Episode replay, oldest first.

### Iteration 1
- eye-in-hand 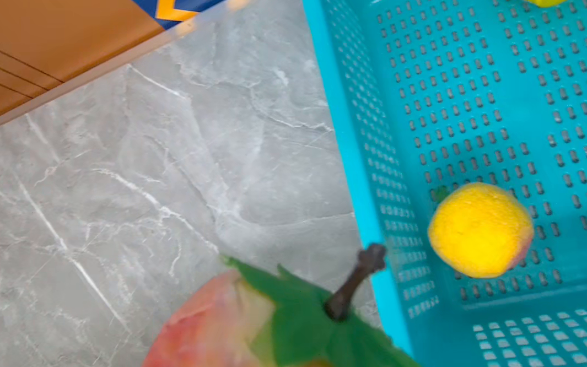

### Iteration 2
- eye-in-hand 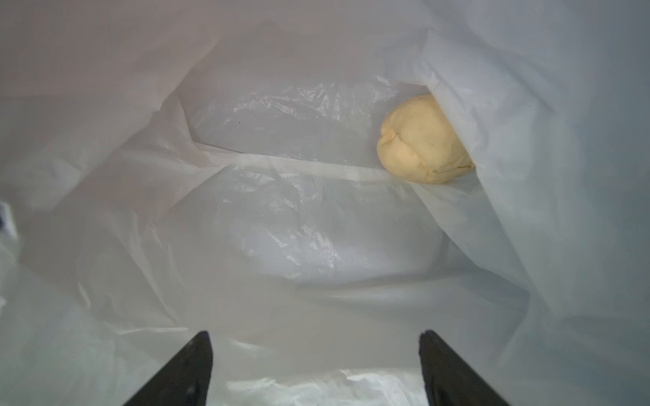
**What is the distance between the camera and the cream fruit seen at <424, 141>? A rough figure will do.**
~19 centimetres.

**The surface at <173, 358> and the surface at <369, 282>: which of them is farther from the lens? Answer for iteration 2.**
The surface at <369, 282>.

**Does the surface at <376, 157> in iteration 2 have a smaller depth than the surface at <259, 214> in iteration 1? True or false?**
True.

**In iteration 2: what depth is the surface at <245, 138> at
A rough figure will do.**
~28 centimetres.

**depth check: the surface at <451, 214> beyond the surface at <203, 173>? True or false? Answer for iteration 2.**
False.

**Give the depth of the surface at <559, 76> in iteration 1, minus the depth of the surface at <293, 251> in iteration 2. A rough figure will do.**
5 centimetres.

